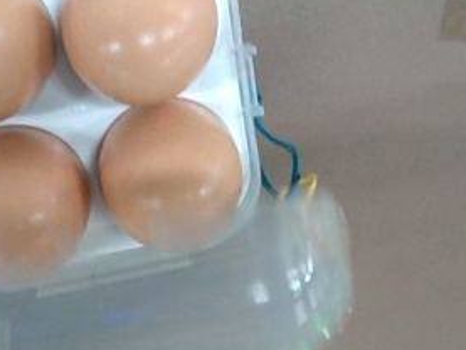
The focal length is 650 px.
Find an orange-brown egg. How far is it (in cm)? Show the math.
Pixel: (169, 165)
Edge pixels: (103, 191), (241, 161)
Span in pixels = √((241 − 103)² + (191 − 161)²) = 141 px
True span ≈ 4.1 cm
Depth = focal length × true span / span in pixels = 650 × 4.1 / 141 = 18.9 cm
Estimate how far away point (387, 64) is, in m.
0.241
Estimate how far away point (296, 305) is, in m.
0.196
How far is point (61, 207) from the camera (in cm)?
17.9
